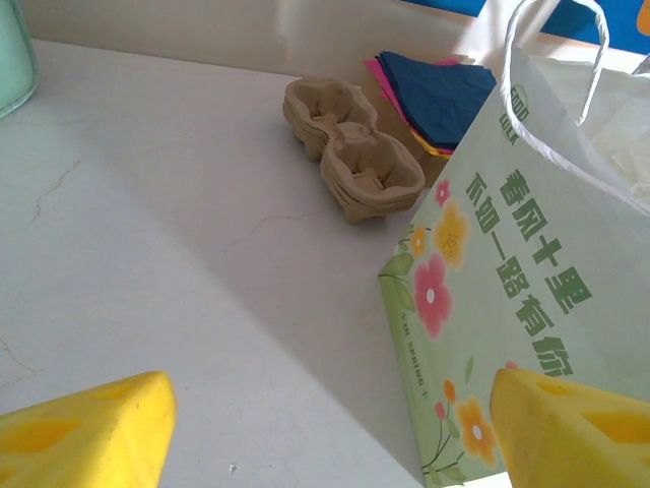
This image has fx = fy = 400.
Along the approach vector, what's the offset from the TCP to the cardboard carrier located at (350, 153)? ~396 mm
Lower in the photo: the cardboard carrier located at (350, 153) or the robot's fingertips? The robot's fingertips
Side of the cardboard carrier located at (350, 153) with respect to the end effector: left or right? Right
